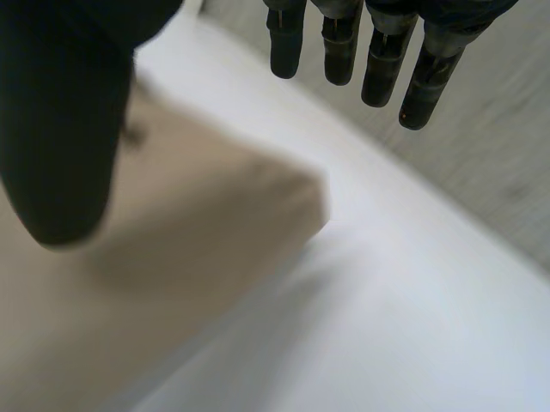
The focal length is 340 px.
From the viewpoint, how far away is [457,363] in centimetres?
31.6

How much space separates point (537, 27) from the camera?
0.444m

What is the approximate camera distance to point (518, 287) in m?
0.444

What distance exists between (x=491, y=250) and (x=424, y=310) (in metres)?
0.203

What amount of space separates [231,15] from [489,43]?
55.1 centimetres

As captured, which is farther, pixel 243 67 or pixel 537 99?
pixel 243 67

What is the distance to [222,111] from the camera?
528 millimetres

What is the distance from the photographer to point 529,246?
1.617 feet

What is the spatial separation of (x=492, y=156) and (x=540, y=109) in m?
0.082

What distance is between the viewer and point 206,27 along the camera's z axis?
75.8 cm

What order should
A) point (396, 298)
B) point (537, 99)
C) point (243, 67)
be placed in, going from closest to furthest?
point (396, 298) → point (537, 99) → point (243, 67)

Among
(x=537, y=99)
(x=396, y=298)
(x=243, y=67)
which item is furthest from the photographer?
(x=243, y=67)

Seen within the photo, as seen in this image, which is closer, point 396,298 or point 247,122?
point 396,298

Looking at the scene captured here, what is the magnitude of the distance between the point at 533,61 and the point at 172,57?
1.785 ft

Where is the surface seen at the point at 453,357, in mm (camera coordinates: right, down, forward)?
(173, 147, 320)

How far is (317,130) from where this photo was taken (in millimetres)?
580

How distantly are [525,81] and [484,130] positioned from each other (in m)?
0.078

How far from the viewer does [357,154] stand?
0.563m

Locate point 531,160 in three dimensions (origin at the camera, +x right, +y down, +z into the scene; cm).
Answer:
(36.6, -6.0, 47.3)

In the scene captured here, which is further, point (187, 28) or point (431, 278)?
point (187, 28)

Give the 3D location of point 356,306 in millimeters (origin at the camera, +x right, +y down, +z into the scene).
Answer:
(81, 100, 325)

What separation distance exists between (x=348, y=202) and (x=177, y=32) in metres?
0.502

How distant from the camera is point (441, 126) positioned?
1.775 feet
